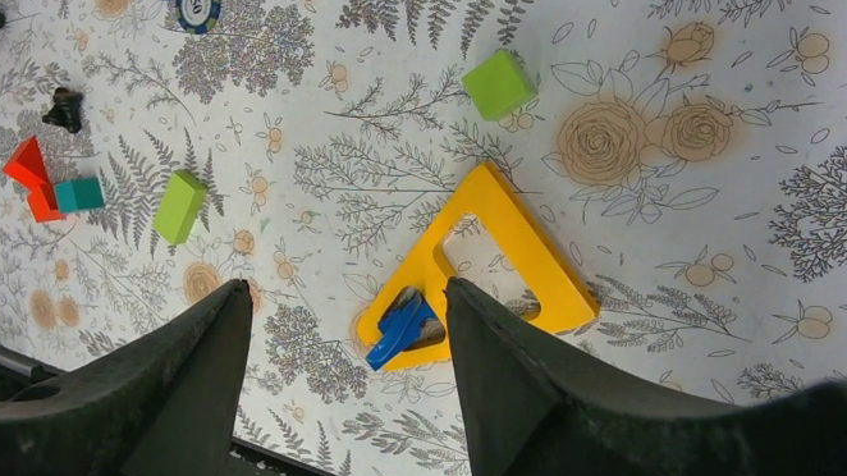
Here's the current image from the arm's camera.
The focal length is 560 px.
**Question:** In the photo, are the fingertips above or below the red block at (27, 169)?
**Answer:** below

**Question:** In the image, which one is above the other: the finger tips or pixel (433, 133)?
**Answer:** pixel (433, 133)

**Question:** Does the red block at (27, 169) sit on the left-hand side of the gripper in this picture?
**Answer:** yes

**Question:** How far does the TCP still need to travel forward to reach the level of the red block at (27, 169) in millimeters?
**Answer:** 259

